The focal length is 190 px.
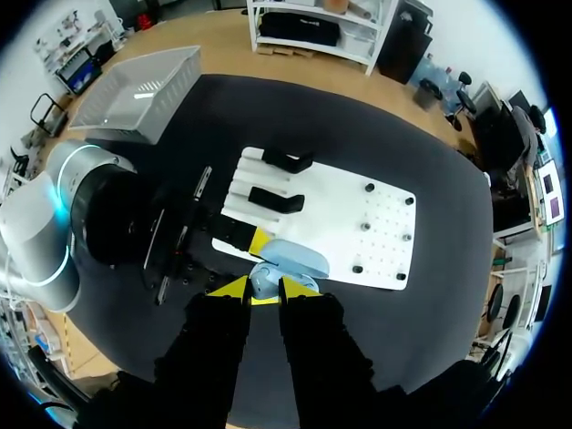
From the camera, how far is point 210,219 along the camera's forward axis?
145mm

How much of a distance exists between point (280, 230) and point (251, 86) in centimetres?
29.1

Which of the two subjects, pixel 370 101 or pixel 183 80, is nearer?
pixel 183 80

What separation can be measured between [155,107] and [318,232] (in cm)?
33.0

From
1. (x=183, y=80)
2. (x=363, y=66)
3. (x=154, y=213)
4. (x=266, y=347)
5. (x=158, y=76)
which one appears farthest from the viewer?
(x=363, y=66)

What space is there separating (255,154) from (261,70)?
60.15 inches

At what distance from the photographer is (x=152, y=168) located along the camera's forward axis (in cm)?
26.7

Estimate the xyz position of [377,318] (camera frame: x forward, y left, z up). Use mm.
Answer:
(237, -140, -157)

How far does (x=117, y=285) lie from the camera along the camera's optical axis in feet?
0.708

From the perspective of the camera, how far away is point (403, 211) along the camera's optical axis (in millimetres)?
272

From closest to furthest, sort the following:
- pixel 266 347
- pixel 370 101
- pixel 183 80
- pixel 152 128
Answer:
pixel 266 347 → pixel 152 128 → pixel 183 80 → pixel 370 101

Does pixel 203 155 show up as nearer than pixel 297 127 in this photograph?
Yes

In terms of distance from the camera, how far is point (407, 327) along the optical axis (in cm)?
23.4

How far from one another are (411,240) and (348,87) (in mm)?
1535

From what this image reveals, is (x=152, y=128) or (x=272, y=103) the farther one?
(x=272, y=103)

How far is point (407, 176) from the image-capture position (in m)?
0.292

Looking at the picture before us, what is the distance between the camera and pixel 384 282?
24.6cm

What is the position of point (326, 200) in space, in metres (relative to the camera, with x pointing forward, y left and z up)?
(0.267, -0.057, 0.019)

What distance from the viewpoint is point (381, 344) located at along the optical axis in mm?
227

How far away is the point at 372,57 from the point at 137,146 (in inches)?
74.07

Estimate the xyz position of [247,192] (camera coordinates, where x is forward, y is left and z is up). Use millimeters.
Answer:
(262, 53, 30)

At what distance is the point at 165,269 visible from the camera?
5.16 inches

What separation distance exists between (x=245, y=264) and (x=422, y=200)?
0.314m
